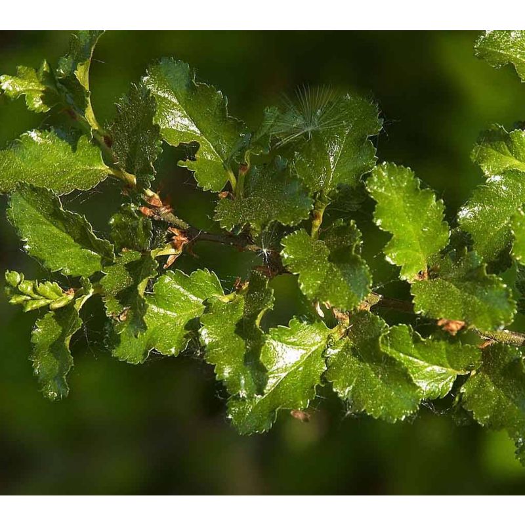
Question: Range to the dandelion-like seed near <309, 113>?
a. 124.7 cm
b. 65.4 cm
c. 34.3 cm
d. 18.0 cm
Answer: d.

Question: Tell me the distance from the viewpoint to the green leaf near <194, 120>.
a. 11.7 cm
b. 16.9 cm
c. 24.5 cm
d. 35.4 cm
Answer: b.

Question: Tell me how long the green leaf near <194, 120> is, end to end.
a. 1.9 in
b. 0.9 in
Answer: b.

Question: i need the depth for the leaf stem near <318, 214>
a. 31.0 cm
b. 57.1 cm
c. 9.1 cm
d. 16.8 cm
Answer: d.

